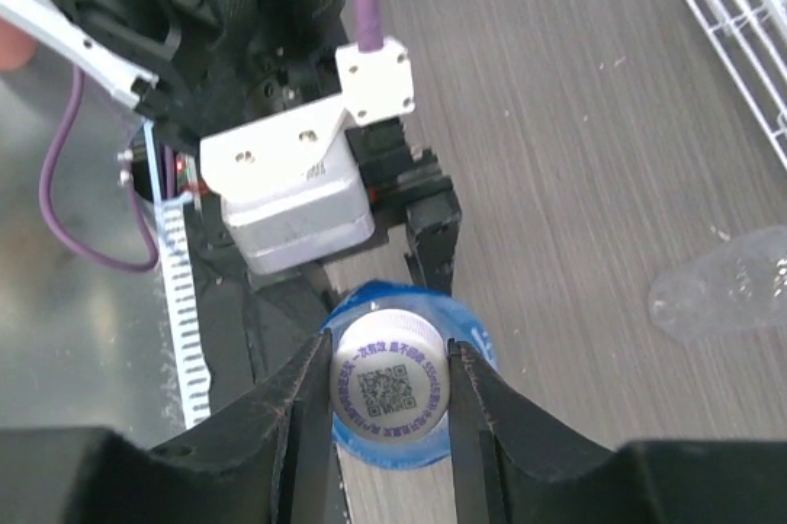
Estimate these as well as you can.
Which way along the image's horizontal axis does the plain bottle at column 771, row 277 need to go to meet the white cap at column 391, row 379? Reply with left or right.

left

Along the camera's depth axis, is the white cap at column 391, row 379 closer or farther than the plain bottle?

closer

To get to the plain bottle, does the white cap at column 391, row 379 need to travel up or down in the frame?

up

